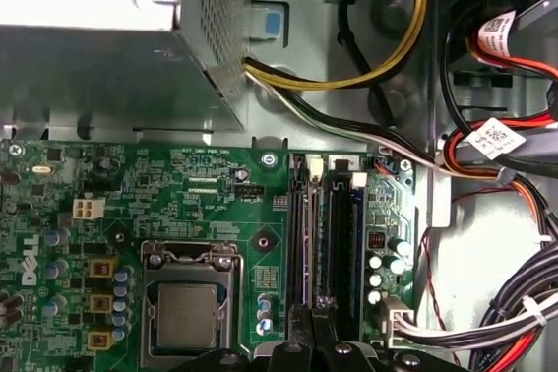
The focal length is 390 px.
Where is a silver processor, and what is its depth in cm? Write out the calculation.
Location: (188, 313)
Edges: (185, 350), (188, 284)
Apparent size = √((188 - 185)² + (350 - 284)²) = 66 px
Actual size ≈ 3.4 cm
Depth = focal length · actual size / apparent size = 390 · 3.4 / 66 = 20.1 cm
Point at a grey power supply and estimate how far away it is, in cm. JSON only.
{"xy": [92, 45], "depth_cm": 7.4}
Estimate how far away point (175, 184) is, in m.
0.206
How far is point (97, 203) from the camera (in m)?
0.197
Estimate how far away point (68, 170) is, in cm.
20.4
